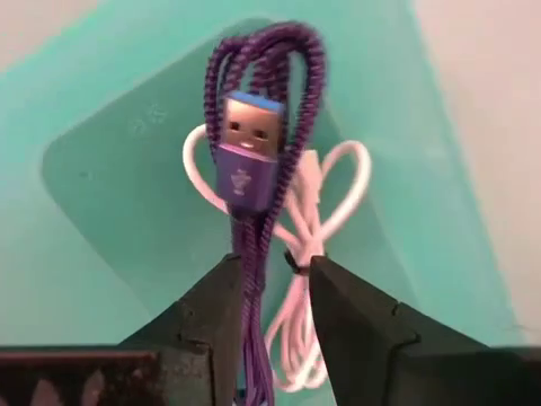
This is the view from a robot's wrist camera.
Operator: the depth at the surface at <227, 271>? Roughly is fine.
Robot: 0.09 metres
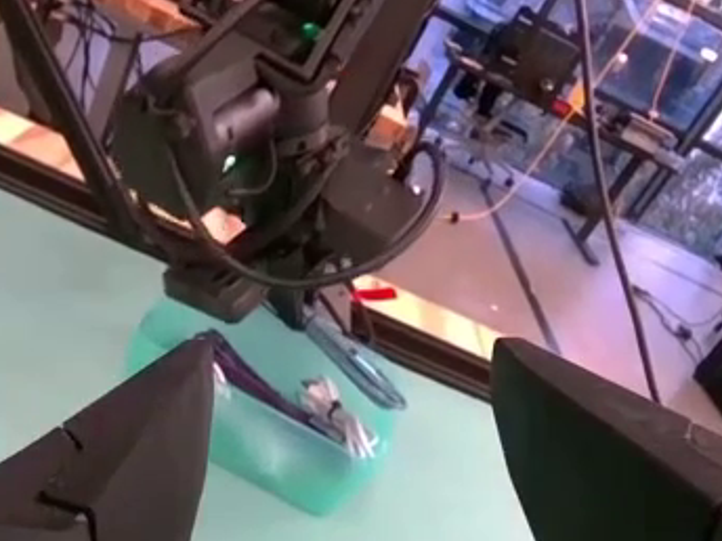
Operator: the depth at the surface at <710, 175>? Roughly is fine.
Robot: 4.45 metres
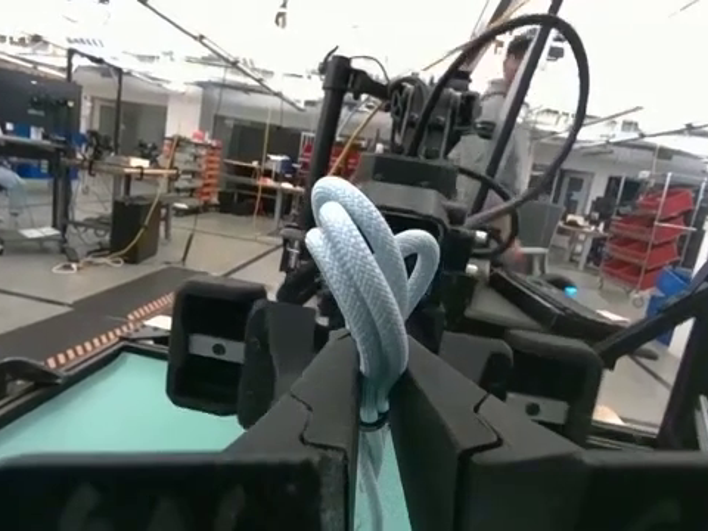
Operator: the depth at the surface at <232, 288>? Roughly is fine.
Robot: 0.22 metres
